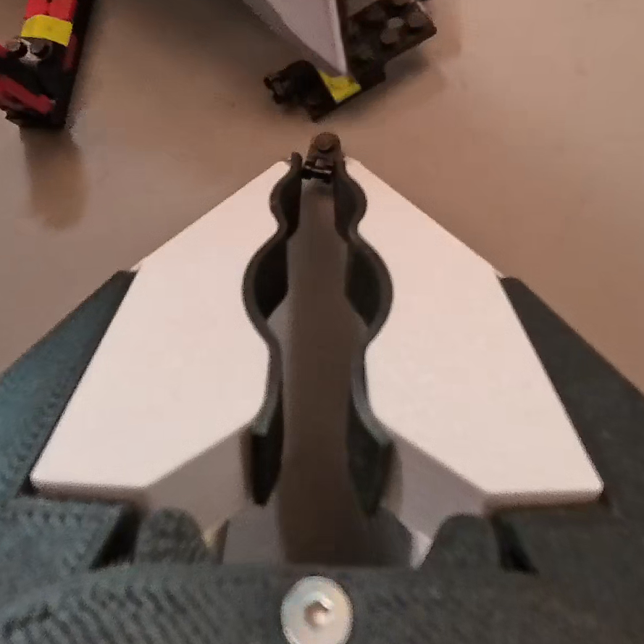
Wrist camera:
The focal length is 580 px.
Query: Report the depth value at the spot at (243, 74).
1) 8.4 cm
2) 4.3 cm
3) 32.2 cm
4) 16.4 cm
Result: 4) 16.4 cm
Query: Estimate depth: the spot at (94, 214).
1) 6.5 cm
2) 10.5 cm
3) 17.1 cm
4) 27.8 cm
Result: 3) 17.1 cm
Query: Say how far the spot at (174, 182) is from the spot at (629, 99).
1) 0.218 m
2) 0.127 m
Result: 2) 0.127 m
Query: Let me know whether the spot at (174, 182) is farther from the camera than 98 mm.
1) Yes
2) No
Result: 1) Yes
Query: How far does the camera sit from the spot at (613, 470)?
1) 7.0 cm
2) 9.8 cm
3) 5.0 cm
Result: 1) 7.0 cm
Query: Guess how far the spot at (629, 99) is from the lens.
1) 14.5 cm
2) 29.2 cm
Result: 1) 14.5 cm
